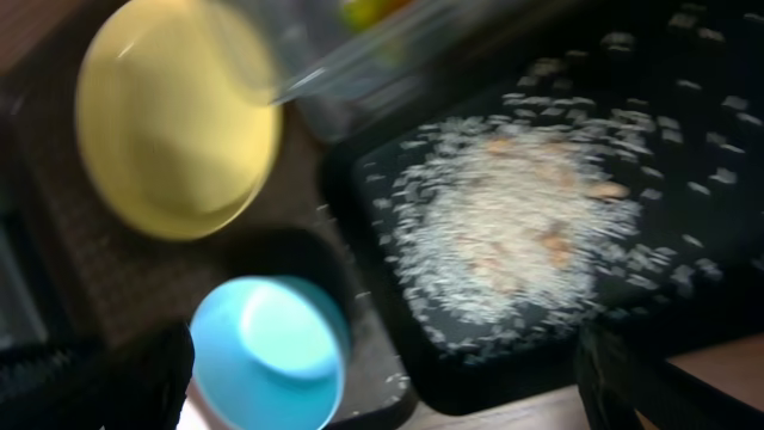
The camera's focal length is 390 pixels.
Estimate how much forward motion is left before the fingertips come level with the black tray located at <681, 326>. Report lengths in inches. Tell me briefly. -> Roughly 3.9 inches.
How far apart sideways are the gripper tips and the black tray located at <681, 326>, and in what direction in inches? Tell me briefly. -> Best guess: 6.7 inches right.
